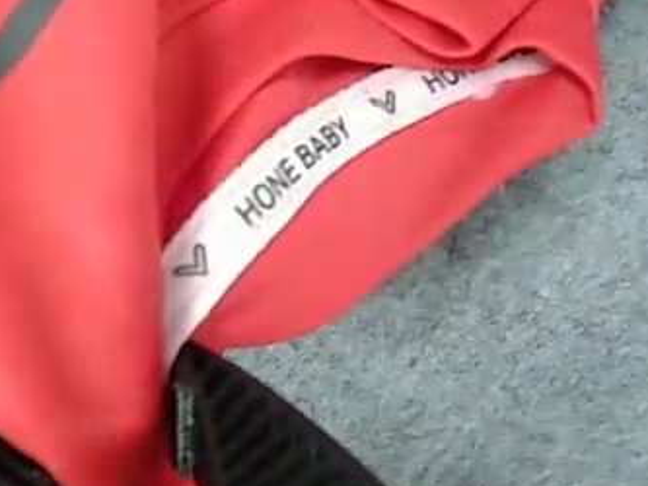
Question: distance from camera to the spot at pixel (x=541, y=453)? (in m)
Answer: 0.257 meters, roughly.

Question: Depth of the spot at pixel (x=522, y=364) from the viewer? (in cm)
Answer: It's roughly 24.0 centimeters from the lens.

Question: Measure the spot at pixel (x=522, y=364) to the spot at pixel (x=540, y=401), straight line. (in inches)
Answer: approx 0.6 inches

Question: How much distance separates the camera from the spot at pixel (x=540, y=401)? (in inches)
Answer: That's 9.7 inches.

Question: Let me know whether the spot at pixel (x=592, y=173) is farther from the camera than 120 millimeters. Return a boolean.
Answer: True

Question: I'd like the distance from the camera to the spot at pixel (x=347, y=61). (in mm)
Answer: The camera is 163 millimeters from the spot at pixel (x=347, y=61).

